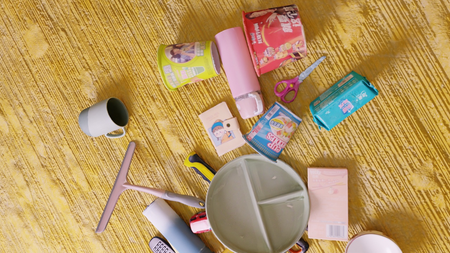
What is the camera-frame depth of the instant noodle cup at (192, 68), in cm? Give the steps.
Opposite edges: (157, 65), (220, 65)
Actual size across the view ≈ 14.6 cm
Size in pixels = 220 - 157 = 63 px
Focal length ≈ 320 px
Distance = focal length × actual size / size in pixels = 320 × 14.6 / 63 = 74.2 cm
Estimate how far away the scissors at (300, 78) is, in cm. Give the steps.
Opposite edges: (322, 56), (287, 103)
Actual size across the view ≈ 13.0 cm
Size in pixels = √((322 - 287)² + (103 - 56)²) = 59 px
Distance = focal length × actual size / size in pixels = 320 × 13.0 / 59 = 70.5 cm
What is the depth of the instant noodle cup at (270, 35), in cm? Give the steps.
Opposite edges: (267, 8), (283, 66)
Actual size across the view ≈ 12.3 cm
Size in pixels = √((283 - 267)² + (66 - 8)²) = 60 px
Distance = focal length × actual size / size in pixels = 320 × 12.3 / 60 = 65.6 cm
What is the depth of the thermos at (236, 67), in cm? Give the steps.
Opposite edges: (226, 29), (254, 116)
Actual size across the view ≈ 20.3 cm
Size in pixels = √((254 - 226)² + (116 - 29)²) = 91 px
Distance = focal length × actual size / size in pixels = 320 × 20.3 / 91 = 71.4 cm
